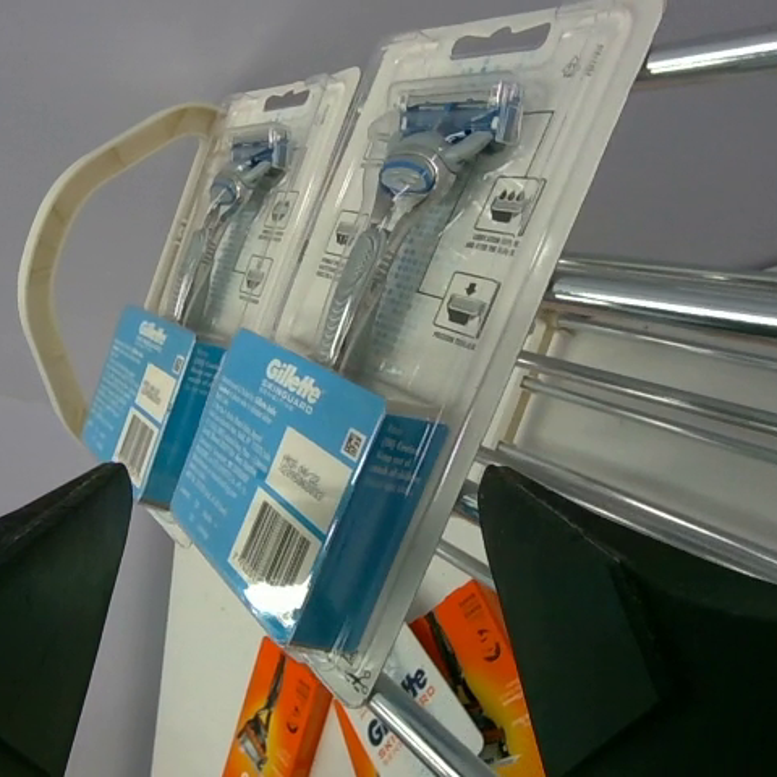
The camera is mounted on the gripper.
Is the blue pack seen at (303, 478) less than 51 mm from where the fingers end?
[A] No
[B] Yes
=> [B] Yes
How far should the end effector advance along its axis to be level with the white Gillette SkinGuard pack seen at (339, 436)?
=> 17 mm.
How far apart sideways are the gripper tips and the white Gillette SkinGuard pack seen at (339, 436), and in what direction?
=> Right by 12 mm.
